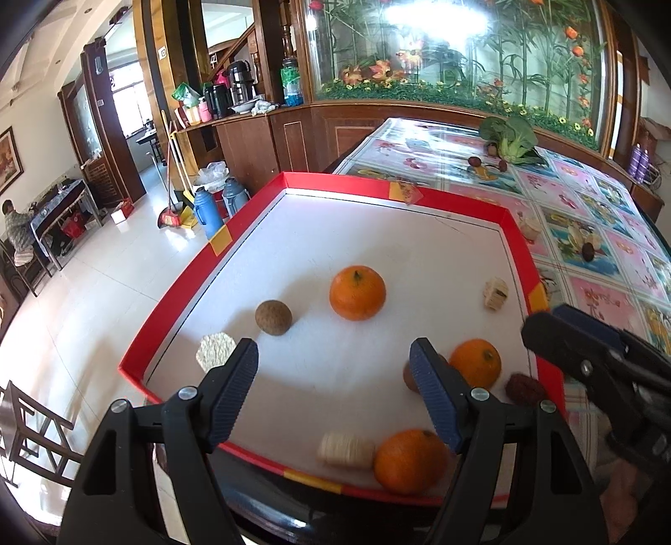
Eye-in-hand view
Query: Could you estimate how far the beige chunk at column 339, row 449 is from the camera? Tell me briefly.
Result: Roughly 9.5 centimeters from the viewpoint.
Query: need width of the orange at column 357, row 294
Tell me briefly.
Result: 3.4 centimeters wide.
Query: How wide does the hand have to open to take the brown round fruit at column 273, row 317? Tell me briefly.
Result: I'd say 2.2 centimeters.
